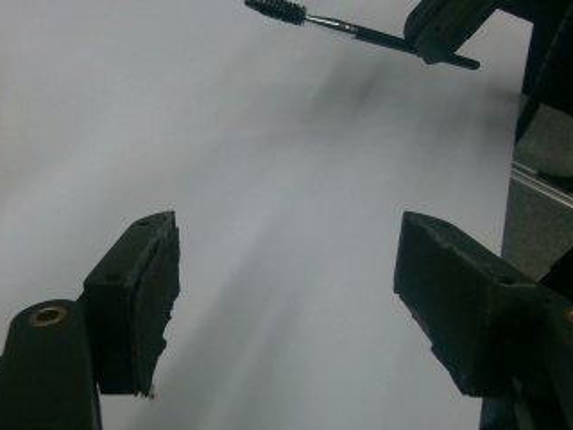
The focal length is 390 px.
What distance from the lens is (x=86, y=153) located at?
21.3 centimetres

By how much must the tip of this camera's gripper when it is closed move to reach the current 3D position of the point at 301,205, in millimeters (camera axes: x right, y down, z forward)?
(8, -12, 118)

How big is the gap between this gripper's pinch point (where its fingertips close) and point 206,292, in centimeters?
9.0

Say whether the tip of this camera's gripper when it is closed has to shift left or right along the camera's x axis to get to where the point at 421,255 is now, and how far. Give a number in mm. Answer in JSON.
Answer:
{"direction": "right", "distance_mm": 31}

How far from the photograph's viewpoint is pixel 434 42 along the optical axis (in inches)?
7.90

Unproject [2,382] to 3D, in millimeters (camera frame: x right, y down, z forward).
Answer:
(-39, 23, 50)

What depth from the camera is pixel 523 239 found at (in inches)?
47.98

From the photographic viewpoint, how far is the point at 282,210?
226mm

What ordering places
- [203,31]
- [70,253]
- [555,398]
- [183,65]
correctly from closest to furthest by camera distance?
[555,398]
[70,253]
[183,65]
[203,31]

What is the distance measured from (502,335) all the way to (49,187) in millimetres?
209

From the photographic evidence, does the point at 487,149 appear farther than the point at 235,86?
Yes

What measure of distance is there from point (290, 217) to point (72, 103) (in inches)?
6.07

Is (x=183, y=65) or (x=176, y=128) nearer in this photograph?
(x=176, y=128)

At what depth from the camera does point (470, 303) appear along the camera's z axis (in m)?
0.077

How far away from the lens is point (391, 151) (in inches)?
10.89

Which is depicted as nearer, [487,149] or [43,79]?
[43,79]

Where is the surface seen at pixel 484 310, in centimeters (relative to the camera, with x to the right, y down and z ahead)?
(3.5, 1.7, 7.3)

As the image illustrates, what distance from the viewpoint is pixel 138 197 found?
0.676 feet

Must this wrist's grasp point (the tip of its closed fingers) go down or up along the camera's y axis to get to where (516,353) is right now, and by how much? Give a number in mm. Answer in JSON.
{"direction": "down", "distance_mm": 19}

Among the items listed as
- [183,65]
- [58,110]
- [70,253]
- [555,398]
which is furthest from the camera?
[183,65]

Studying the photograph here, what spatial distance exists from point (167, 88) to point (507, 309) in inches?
9.62

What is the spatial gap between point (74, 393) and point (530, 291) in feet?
0.246

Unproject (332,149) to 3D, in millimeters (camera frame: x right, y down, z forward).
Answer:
(30, -44, 264)

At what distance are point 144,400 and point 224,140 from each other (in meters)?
0.154

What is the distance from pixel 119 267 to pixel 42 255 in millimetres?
135

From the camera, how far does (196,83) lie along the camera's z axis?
0.268 metres

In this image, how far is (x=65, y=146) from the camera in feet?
0.698
